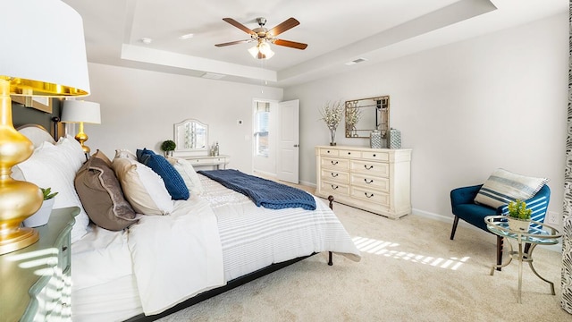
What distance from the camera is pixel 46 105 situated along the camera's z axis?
2.51 meters

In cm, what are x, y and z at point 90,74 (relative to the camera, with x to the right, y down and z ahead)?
(-326, -144, 439)

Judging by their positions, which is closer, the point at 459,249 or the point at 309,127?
the point at 459,249

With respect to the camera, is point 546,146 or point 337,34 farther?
point 337,34

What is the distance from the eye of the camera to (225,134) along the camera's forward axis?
19.2 ft

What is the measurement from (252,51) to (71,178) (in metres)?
2.46

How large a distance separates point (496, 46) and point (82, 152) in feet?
14.7

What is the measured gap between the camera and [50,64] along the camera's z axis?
77cm

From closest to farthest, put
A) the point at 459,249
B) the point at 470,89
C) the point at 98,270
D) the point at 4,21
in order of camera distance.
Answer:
the point at 4,21
the point at 98,270
the point at 459,249
the point at 470,89

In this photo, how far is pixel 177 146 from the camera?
5.24m

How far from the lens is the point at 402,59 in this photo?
4.07 metres

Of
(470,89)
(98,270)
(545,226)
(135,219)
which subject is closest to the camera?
(98,270)

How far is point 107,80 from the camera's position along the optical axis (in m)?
4.49

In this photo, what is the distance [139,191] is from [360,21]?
10.5 feet

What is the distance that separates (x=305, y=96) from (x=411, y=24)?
2.94 metres

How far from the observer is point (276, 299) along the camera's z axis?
1.90m

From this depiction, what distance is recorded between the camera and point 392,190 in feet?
12.4

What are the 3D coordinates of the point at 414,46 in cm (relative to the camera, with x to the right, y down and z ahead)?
(176, -157, 361)

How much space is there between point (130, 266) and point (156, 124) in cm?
416

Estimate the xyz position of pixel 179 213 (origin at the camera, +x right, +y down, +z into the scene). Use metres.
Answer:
(-0.70, 0.34, 1.73)

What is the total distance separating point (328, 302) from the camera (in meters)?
1.87

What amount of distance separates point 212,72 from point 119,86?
160 cm

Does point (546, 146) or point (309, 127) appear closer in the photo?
point (546, 146)
